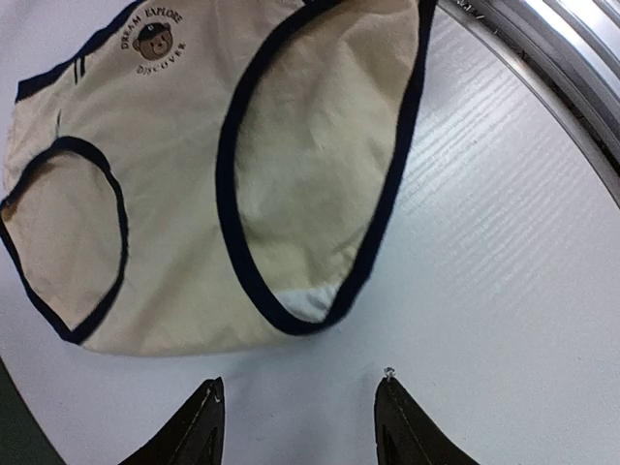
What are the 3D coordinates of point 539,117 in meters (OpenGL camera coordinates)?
(0.101, 0.046, -0.109)

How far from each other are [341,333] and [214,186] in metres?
0.082

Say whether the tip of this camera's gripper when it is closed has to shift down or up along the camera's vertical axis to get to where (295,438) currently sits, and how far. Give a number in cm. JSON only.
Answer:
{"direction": "down", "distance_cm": 4.2}

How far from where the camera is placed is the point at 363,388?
0.121m

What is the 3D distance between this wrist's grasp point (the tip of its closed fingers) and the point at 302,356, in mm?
35

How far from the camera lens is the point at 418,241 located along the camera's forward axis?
0.393 feet

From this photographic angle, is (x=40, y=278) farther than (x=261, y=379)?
Yes

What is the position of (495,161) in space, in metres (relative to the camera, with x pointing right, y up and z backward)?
(0.077, 0.026, -0.114)

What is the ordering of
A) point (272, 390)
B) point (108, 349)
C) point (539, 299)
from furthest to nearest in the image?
1. point (108, 349)
2. point (272, 390)
3. point (539, 299)

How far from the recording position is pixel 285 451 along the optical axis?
127 mm

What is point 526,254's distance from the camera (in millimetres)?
109

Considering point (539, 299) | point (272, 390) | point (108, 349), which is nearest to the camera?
point (539, 299)

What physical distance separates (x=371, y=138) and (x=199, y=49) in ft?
0.331

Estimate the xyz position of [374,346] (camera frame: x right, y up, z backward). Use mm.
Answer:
(29, -47, -121)

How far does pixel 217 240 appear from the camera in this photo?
139 millimetres

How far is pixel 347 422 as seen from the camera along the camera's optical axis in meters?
0.122

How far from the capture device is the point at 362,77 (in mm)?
128

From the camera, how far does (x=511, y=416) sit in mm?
105

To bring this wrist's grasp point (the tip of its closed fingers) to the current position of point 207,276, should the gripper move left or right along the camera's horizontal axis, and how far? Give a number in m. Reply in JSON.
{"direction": "left", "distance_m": 0.040}

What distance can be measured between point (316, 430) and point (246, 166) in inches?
4.68

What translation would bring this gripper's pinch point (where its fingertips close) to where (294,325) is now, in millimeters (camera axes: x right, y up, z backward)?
(-2, 14, -32)

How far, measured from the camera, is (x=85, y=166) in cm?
16.4

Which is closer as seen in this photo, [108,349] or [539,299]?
[539,299]

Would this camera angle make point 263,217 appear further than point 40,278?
No

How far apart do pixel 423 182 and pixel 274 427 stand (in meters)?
0.122

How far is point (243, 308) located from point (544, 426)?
0.485ft

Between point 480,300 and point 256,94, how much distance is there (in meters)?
0.128
